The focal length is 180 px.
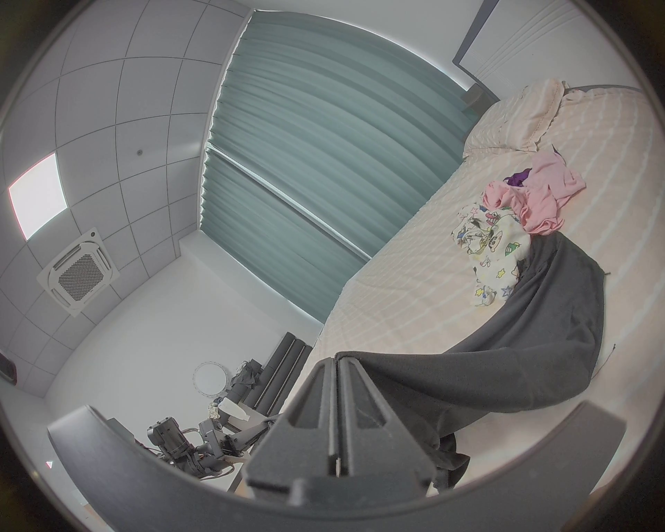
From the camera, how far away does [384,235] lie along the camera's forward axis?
1.779 meters

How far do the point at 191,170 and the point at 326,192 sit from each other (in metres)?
1.972

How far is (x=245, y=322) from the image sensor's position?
2.642 meters

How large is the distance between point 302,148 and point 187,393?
3292 mm

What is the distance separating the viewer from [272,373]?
2.123 metres

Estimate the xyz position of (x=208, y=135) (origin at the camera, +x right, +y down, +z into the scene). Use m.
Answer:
(-1.599, -1.689, 1.712)

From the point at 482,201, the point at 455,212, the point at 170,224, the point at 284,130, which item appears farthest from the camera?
the point at 170,224

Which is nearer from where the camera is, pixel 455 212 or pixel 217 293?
pixel 455 212

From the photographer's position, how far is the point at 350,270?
2173 mm

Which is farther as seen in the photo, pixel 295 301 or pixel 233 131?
pixel 295 301

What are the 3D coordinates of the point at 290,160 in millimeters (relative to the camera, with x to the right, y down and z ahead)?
(-426, -1078, 1645)

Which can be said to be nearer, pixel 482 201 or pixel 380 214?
pixel 482 201

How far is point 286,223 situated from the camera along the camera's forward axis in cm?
211.9

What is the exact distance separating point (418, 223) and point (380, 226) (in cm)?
71.8

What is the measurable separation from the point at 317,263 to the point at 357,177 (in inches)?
46.19

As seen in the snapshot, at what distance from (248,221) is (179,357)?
2197 millimetres

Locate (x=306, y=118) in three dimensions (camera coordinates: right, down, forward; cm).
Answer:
(-23.1, -135.4, 136.0)

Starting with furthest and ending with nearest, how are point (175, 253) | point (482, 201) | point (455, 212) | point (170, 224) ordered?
point (175, 253) → point (170, 224) → point (455, 212) → point (482, 201)

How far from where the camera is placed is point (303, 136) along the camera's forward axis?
4.804ft

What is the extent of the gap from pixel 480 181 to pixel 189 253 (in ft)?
11.837

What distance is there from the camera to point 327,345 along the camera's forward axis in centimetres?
107.6

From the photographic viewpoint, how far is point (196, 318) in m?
2.301

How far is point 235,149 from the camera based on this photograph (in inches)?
68.94
